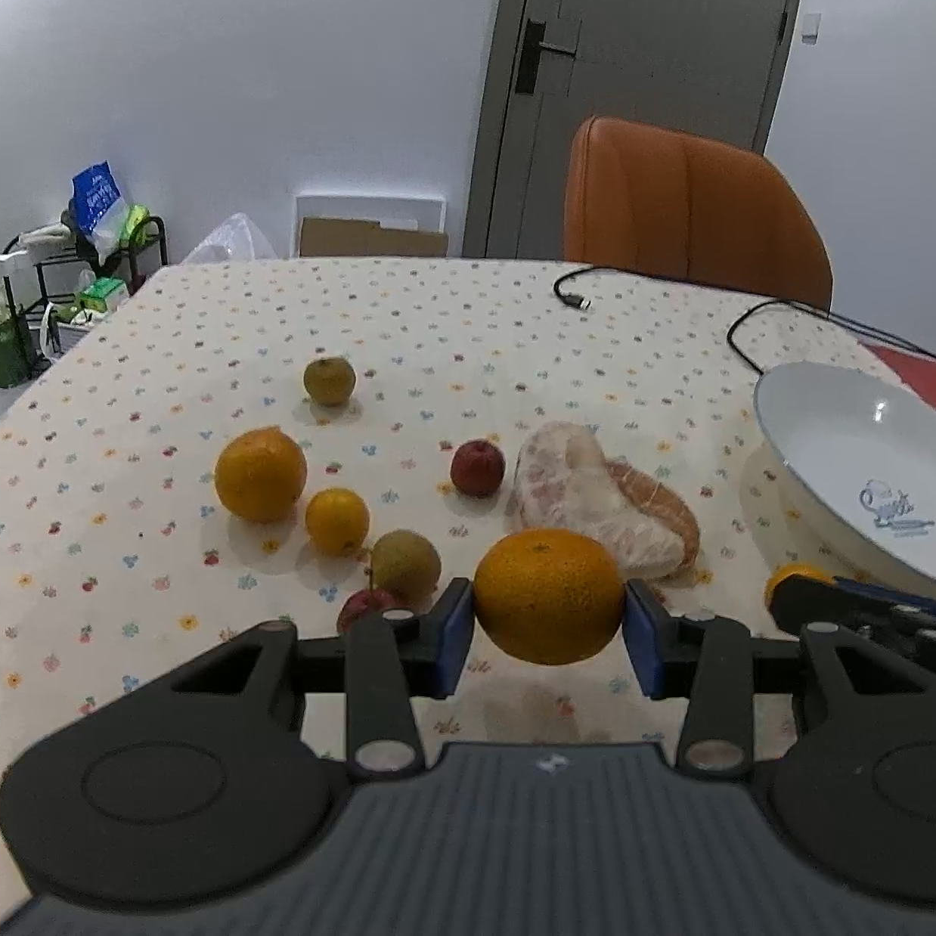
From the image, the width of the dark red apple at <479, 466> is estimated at 2.4 centimeters.
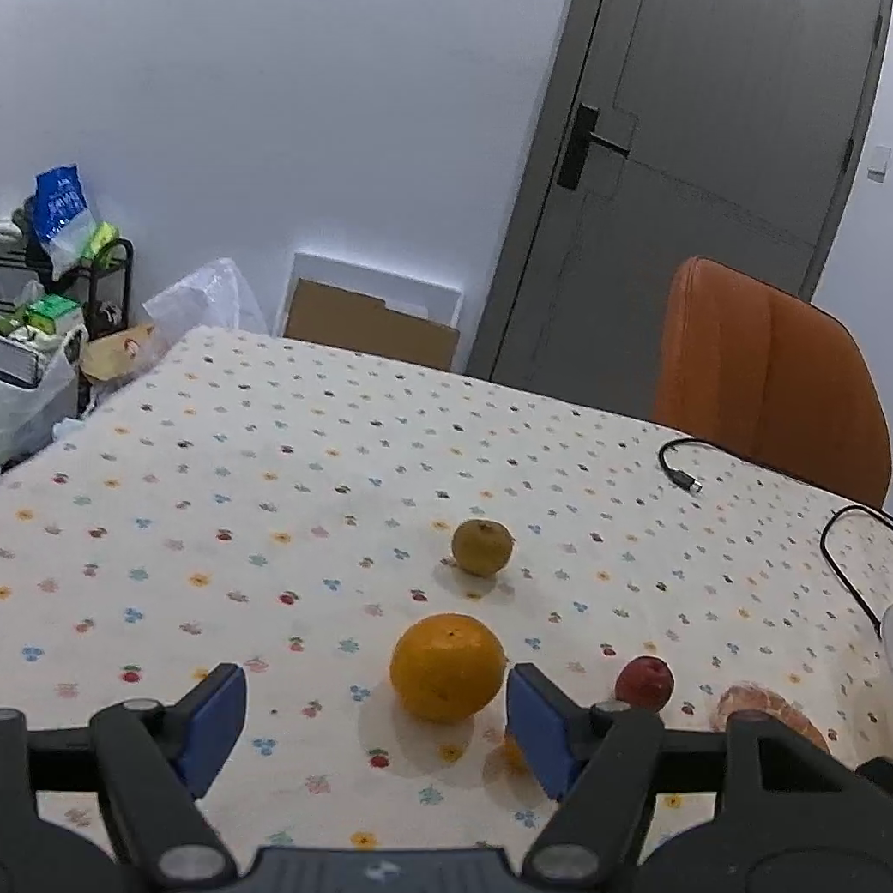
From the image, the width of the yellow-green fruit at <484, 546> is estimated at 2.8 centimeters.
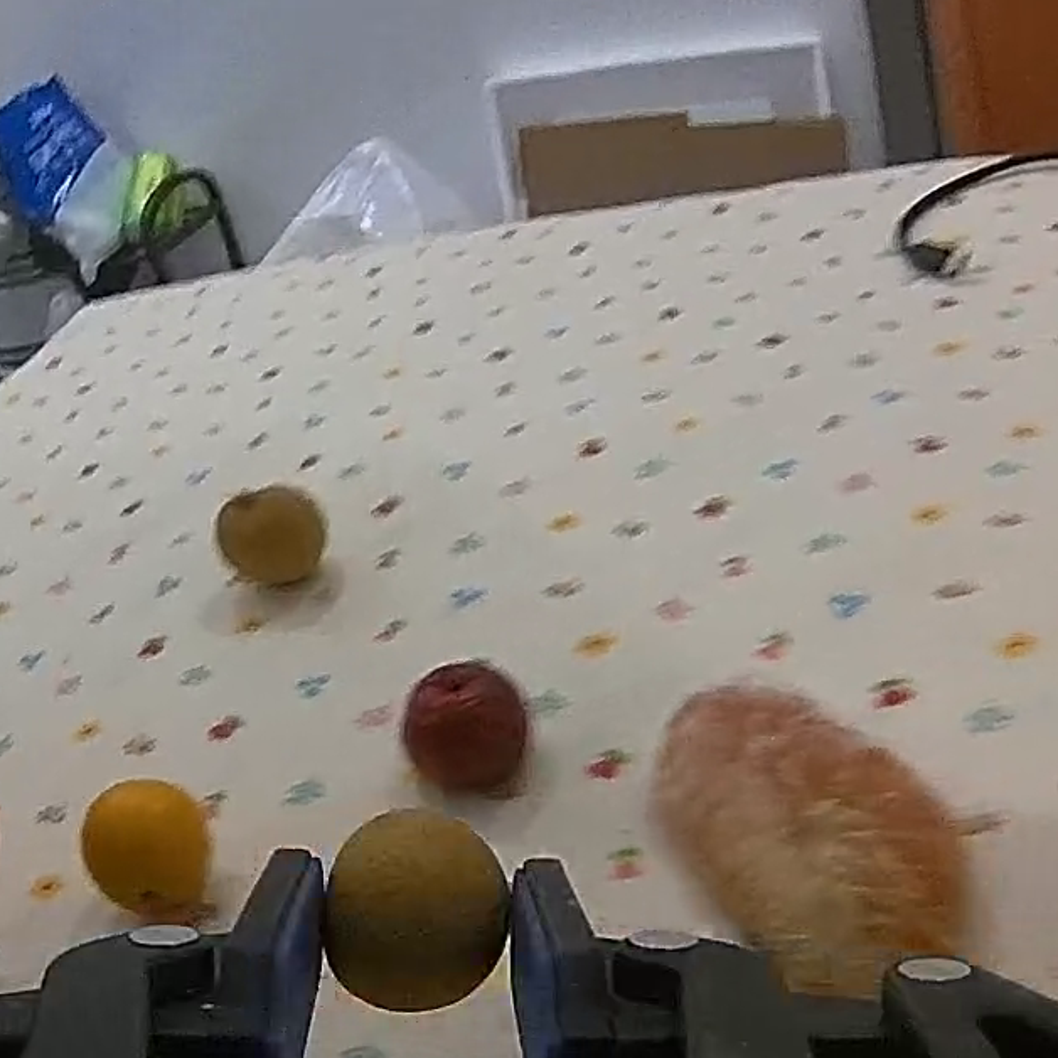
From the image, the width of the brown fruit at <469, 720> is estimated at 2.4 centimeters.
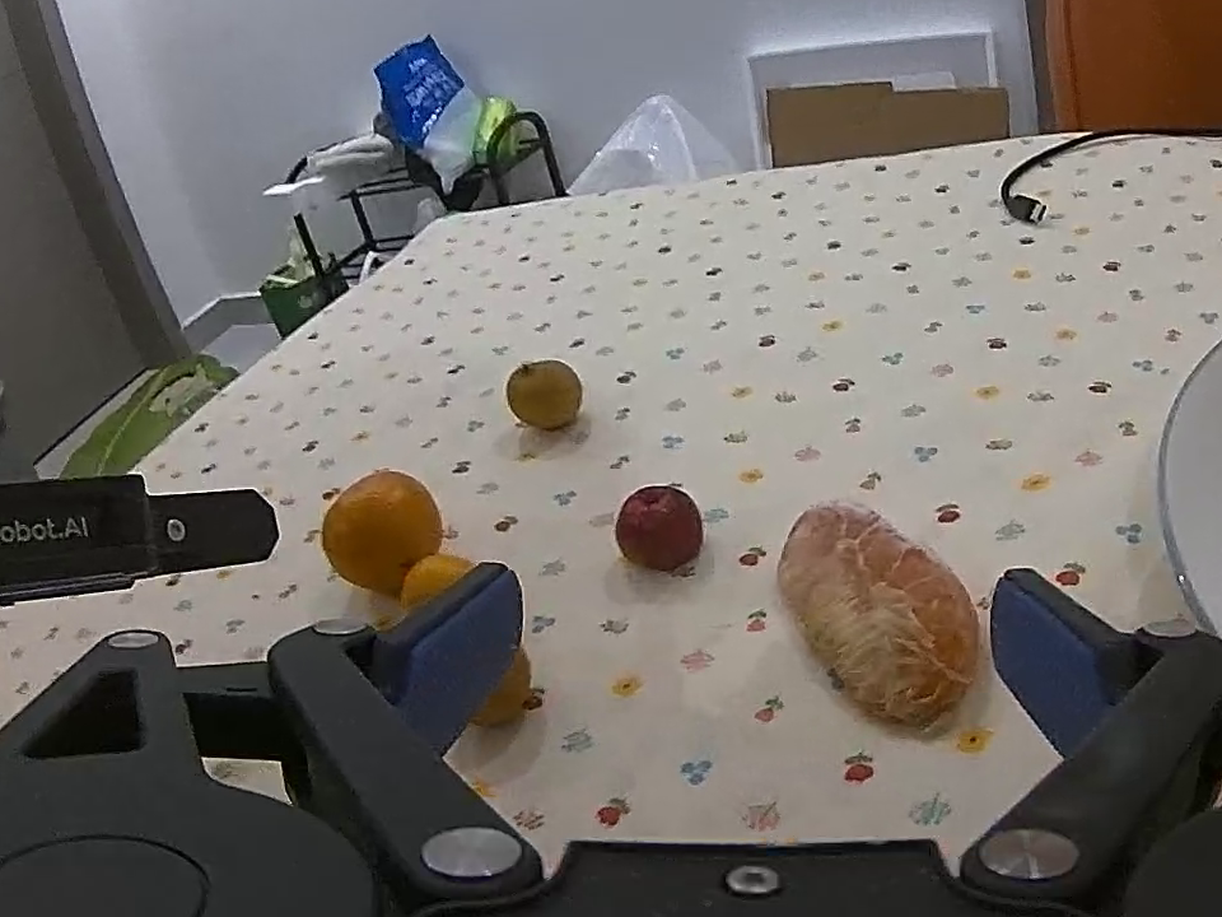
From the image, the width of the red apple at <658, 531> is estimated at 2.5 centimeters.
